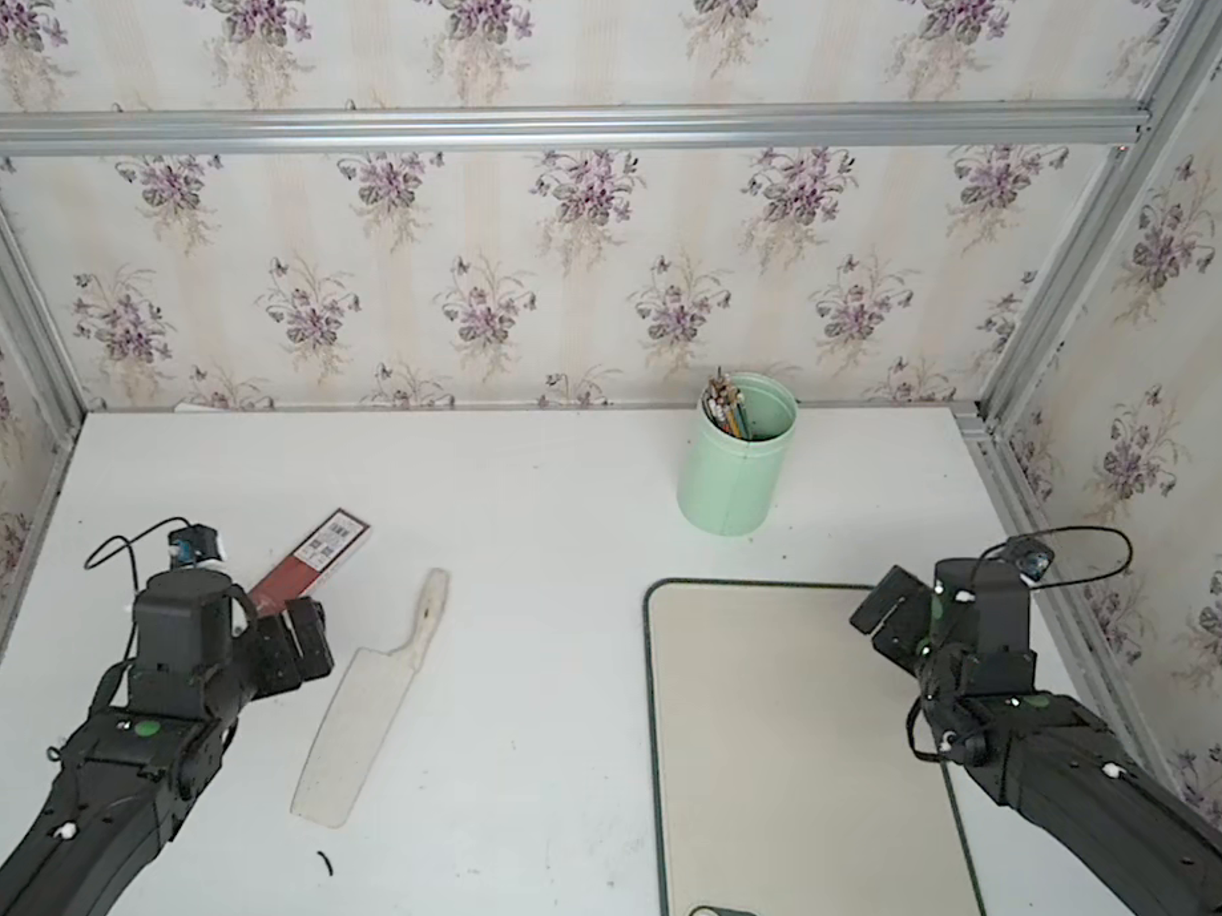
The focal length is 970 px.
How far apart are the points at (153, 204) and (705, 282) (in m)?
0.629
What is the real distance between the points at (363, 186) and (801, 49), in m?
0.463
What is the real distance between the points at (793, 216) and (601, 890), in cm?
73.5
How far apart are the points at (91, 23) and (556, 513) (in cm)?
67.7
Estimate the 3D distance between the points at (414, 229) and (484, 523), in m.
0.340
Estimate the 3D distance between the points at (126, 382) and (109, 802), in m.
0.804
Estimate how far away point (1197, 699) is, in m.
0.956
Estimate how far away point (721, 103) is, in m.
0.983
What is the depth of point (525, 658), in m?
0.999
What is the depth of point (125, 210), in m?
1.065
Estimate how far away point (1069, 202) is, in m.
1.050
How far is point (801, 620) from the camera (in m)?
1.042
